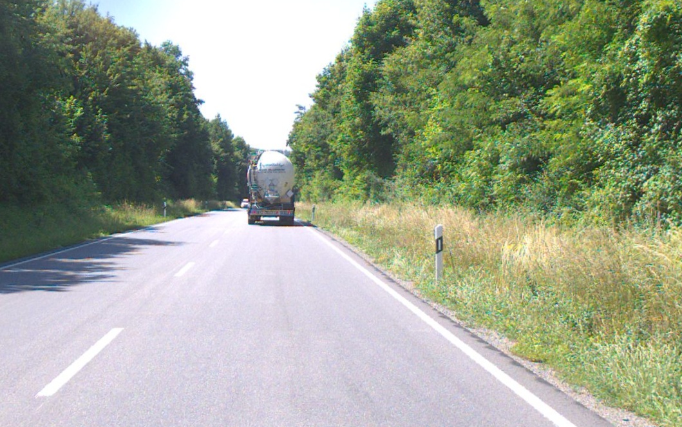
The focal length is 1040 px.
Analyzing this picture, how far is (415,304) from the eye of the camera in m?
15.0

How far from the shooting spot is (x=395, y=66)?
56.0 meters

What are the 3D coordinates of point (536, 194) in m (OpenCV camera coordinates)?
(5.25, -0.49, 28.25)

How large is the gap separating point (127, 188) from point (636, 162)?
59.5 meters

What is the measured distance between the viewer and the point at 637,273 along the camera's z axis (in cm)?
1221

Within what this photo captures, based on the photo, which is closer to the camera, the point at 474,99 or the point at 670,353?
the point at 670,353

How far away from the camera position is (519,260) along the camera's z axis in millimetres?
16375

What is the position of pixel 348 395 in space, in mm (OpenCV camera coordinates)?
(61, 1354, 8203)

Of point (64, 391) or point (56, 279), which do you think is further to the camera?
point (56, 279)

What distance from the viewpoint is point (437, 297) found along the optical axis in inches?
672

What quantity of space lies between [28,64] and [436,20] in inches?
652

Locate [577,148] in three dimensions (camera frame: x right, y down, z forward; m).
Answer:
(5.52, -1.45, 24.50)

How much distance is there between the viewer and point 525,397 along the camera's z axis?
815cm

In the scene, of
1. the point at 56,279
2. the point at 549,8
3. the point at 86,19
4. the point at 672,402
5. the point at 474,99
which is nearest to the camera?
the point at 672,402

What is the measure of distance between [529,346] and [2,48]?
32.4 m

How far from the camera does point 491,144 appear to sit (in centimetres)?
3325

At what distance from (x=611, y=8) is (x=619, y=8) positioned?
0.65ft

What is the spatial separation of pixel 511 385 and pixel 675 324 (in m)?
1.99

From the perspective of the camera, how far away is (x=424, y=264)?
889 inches

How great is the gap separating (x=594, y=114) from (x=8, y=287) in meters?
13.3

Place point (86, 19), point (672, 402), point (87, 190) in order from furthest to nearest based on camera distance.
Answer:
point (86, 19)
point (87, 190)
point (672, 402)

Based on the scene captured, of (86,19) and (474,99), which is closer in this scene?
(474,99)

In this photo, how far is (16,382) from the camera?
8.41 meters
